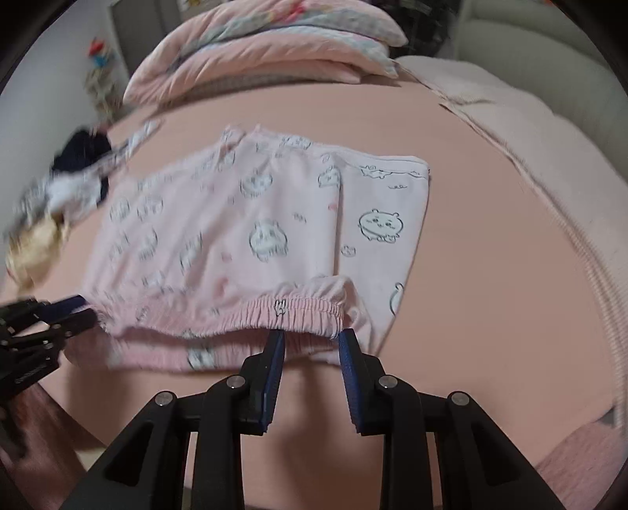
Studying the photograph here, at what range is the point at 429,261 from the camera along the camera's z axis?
184 mm

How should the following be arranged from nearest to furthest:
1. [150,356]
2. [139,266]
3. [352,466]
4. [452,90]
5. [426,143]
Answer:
[352,466] → [150,356] → [139,266] → [426,143] → [452,90]

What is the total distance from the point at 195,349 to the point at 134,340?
64 millimetres

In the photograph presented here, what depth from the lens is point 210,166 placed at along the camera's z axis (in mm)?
294

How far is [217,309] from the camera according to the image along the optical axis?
0.158 meters

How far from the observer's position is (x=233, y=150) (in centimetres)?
29.2

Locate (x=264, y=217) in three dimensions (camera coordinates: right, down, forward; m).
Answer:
(-0.045, -0.050, 0.223)

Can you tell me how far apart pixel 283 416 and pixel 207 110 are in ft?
2.353

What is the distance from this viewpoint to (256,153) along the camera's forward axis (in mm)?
285

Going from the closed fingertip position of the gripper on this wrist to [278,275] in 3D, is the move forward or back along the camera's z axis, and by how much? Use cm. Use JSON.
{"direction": "forward", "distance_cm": 5.7}

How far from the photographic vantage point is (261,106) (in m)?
0.453

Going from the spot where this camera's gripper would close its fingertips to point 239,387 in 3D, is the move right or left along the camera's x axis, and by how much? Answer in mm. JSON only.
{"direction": "left", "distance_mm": 25}

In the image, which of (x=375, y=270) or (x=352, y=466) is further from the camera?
(x=375, y=270)

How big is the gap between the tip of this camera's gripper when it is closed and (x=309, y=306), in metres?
0.018

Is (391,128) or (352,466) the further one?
(391,128)

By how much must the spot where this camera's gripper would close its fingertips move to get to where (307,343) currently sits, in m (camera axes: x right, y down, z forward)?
(-0.004, 0.007, 0.010)

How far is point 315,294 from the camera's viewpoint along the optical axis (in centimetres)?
14.0

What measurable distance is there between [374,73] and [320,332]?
716 mm

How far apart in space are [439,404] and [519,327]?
14.9cm

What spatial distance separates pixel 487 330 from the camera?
14.7 cm

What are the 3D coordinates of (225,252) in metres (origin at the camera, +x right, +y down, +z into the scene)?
(-0.077, -0.015, 0.204)

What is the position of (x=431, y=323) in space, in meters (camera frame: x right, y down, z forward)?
(0.084, 0.038, 0.157)

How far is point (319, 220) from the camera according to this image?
21.3cm

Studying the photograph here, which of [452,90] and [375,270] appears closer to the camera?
[375,270]

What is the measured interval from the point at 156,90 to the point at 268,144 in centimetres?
68.5

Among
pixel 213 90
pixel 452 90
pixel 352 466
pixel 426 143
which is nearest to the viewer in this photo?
pixel 352 466

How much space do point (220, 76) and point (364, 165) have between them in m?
0.717
